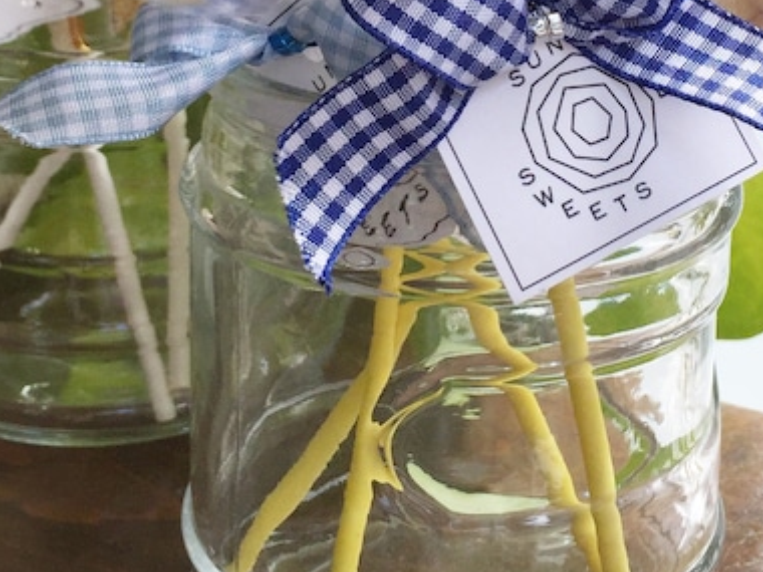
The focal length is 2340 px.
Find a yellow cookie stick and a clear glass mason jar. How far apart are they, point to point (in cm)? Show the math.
Yellow cookie stick: at (593, 448), depth ≈ 37.5 cm
Clear glass mason jar: at (440, 414), depth ≈ 40.6 cm
Gap across the image ≈ 2.5 cm
Depth gap = 40.6 - 37.5 = 3.1 cm
Distance = √(gap across the image² + depth gap²) = √(2.5² + 3.1²) = 4.0 cm
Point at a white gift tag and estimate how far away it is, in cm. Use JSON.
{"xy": [581, 159], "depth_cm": 36.0}
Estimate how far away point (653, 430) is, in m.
0.417
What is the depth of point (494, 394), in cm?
40.4
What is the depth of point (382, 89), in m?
0.359
